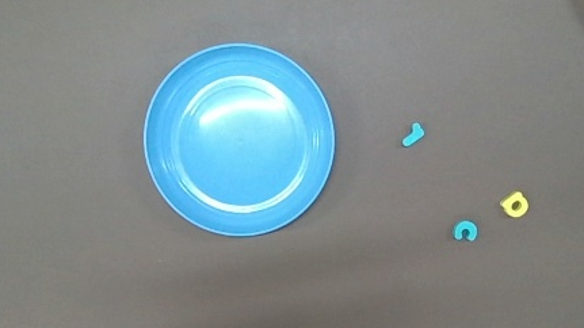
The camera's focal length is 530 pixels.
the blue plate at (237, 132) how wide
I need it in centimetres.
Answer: 19.8
